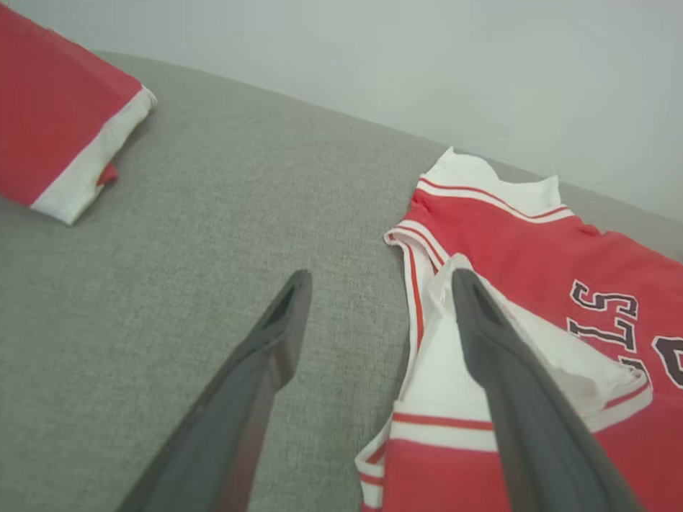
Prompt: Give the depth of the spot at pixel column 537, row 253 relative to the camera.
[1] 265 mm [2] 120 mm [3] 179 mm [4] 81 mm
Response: 1

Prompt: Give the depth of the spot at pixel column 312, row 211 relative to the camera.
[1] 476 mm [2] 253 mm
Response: 2

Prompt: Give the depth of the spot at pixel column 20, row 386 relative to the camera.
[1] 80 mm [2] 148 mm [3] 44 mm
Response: 2

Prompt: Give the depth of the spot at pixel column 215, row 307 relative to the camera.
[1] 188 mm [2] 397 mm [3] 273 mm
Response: 1

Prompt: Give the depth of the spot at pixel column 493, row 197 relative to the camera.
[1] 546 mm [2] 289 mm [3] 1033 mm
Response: 2

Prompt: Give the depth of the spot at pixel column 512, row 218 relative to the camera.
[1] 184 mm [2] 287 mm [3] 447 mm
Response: 2

